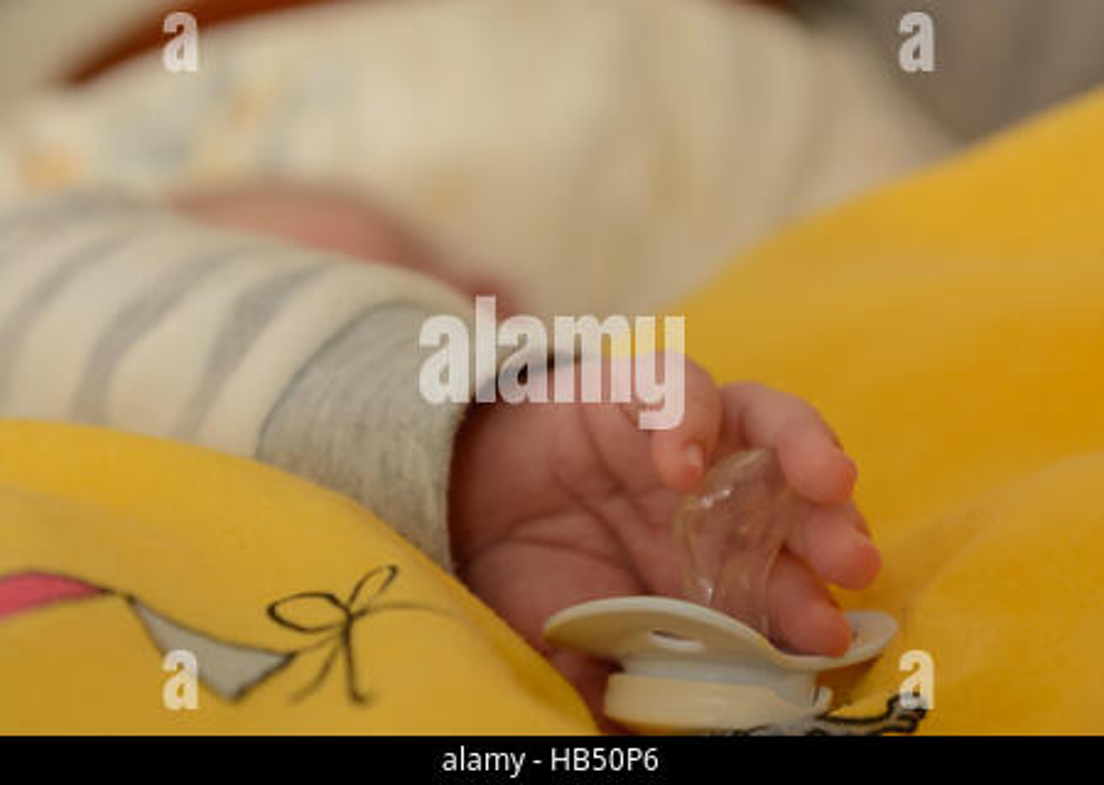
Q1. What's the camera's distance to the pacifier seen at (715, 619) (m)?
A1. 0.273 m

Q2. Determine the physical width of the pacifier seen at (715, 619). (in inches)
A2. 1.4 in

